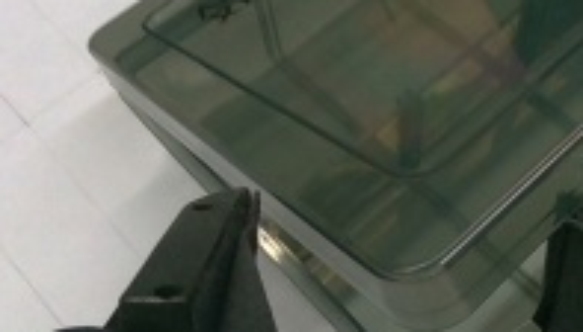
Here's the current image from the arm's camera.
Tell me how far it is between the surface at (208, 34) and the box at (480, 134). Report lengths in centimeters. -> About 8.8 cm.
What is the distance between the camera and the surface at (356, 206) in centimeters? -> About 19.2 cm.
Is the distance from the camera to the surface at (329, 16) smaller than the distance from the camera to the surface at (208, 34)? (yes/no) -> No.
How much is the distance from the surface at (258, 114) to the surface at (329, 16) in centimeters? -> About 4.5 cm.
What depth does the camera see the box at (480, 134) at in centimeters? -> About 19.8 cm.
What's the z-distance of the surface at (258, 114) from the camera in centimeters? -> About 21.3 cm.
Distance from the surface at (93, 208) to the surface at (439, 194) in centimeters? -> About 10.8 cm.
